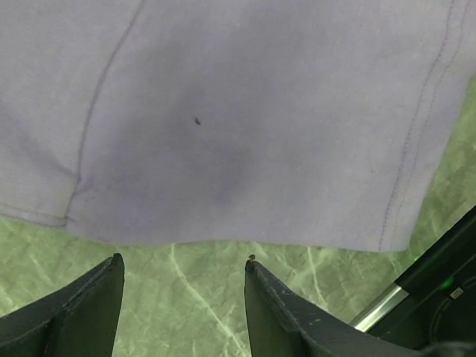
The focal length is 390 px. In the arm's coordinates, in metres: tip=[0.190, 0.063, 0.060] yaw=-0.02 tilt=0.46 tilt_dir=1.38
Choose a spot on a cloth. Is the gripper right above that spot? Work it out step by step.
Cloth: at (126, 112)
Going straight down, the gripper lands at: (179, 210)
Offset right in the picture ≈ -0.023 m
Offset up in the picture ≈ 0.050 m
Picture right, in the arm's axes = (cos(yaw), sin(yaw)) = (cos(-0.02), sin(-0.02)) = (1.000, -0.020)
Picture up, in the arm's axes = (-sin(yaw), cos(yaw)) = (0.020, 1.000)
Move = offset right × picture right + offset up × picture up = -0.023 × (1.000, -0.020) + 0.050 × (0.020, 1.000) = (-0.022, 0.050) m
Goal = tip + move = (0.190, 0.063) + (-0.022, 0.050) = (0.168, 0.113) m
Distance to move = √((-0.022)² + 0.050²) = 0.055 m
Lined up (within 0.02 m)? 0.055 ≥ 0.02, so no
